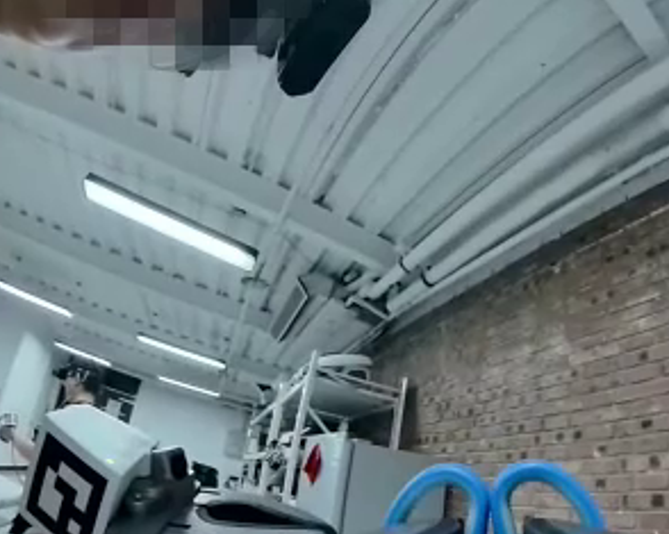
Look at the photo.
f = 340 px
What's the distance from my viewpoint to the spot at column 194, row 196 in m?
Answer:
around 2.720m
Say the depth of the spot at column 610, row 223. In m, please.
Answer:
around 1.152m
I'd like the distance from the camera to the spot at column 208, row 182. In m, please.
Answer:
around 2.236m
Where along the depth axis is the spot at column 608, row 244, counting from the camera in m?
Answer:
around 1.120m
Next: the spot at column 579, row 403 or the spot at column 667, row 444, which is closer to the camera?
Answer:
the spot at column 667, row 444
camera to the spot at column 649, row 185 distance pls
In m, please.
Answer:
around 1.030m
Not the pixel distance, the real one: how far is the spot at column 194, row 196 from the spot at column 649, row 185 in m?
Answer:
around 2.804m
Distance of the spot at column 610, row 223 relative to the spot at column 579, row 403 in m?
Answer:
around 0.806m
